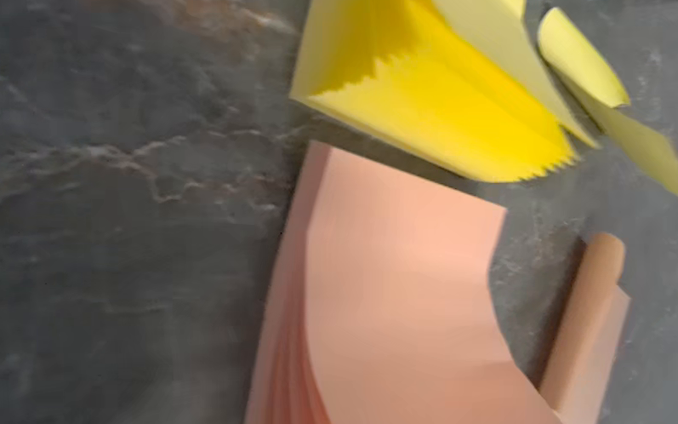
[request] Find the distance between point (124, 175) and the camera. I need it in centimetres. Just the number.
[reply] 10.7
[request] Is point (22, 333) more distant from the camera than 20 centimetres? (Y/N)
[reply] N
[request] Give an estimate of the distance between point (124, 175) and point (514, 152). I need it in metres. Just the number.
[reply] 0.097
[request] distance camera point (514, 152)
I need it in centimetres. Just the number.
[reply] 15.2
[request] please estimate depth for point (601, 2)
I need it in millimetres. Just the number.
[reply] 247
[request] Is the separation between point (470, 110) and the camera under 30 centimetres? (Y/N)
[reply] Y
